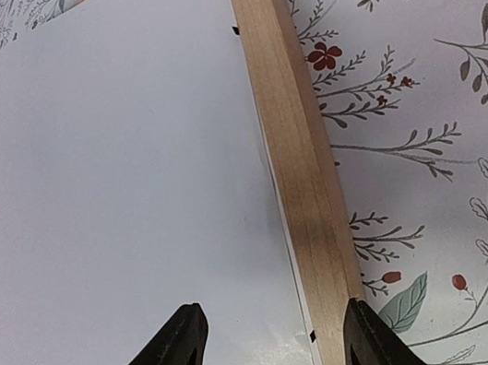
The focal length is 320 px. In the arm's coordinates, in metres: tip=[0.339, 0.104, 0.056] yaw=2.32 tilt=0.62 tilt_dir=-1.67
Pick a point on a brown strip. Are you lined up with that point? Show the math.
Brown strip: at (296, 135)
Where the gripper would land if it went straight down: (299, 290)
Offset right in the image ≈ -0.001 m
Offset up in the image ≈ 0.061 m
Image right, in the arm's axes = (cos(yaw), sin(yaw)) = (cos(2.32), sin(2.32)) = (-0.681, 0.732)
Image up, in the arm's axes = (-sin(yaw), cos(yaw)) = (-0.732, -0.681)
Move = offset right · image right + offset up · image up = -0.001 · (-0.681, 0.732) + 0.061 · (-0.732, -0.681) = (-0.044, -0.042) m
Target = tip + move = (0.339, 0.104) + (-0.044, -0.042) = (0.295, 0.062) m
Length of the move = √((-0.044)² + (-0.042)²) = 0.061 m
Lined up (within 0.02 m)? 0.061 ≥ 0.02, so no
